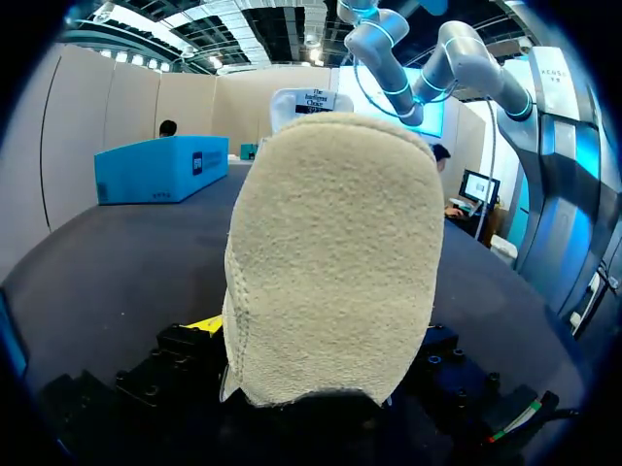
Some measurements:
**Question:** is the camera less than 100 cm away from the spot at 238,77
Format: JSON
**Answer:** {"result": false}

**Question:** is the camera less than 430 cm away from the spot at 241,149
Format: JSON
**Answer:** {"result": true}

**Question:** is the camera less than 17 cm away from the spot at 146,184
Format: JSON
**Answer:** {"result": false}

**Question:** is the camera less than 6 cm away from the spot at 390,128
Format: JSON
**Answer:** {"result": true}

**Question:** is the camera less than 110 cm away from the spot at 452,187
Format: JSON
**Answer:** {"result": false}

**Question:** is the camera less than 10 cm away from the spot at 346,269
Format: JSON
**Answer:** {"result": true}

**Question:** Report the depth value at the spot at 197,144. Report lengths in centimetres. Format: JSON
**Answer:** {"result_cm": 40.1}

